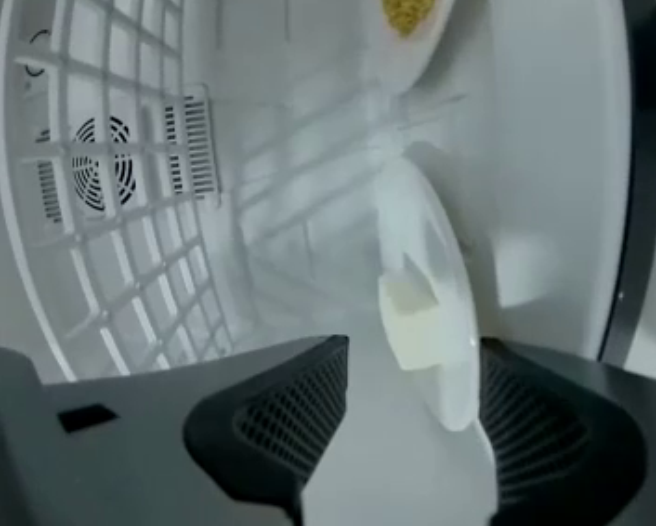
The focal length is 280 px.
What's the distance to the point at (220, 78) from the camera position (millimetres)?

207 mm

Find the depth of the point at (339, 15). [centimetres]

18.3 cm

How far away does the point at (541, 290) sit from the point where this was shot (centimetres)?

6.9 cm

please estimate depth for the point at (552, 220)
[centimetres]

5.8 cm

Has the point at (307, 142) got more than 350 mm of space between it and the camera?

no

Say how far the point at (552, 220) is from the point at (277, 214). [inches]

8.7 in

